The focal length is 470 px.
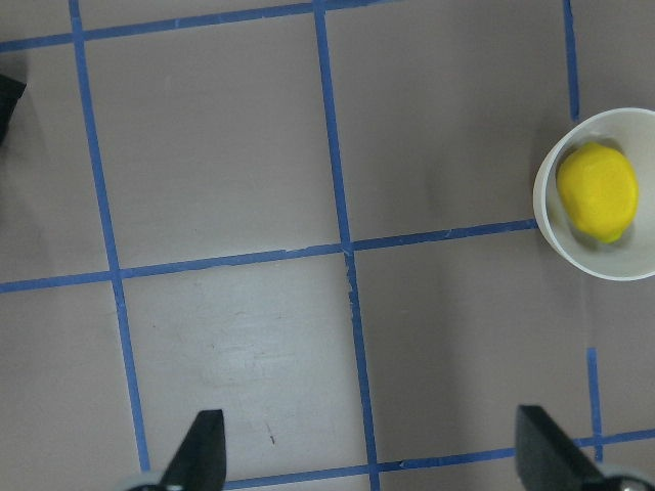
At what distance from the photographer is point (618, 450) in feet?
1.664

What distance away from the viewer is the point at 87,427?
0.503m

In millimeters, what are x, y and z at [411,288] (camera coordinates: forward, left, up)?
(491, -85, -43)

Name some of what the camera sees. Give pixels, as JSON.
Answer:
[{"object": "bowl", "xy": [574, 251]}]

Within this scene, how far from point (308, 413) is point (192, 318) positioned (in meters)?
0.158

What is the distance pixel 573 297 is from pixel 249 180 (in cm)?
35.6

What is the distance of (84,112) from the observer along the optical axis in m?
0.473

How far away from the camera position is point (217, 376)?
49.9 centimetres

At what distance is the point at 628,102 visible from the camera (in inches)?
18.80

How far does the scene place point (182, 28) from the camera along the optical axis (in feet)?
1.530

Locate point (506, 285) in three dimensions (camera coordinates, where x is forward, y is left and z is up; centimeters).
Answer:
(49.2, -18.2, -4.0)

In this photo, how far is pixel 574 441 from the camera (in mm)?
506

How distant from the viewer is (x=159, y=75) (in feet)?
1.543

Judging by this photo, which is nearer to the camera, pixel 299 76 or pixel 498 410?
pixel 299 76

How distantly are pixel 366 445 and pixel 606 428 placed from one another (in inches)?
10.10

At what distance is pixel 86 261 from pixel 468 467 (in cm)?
45.6
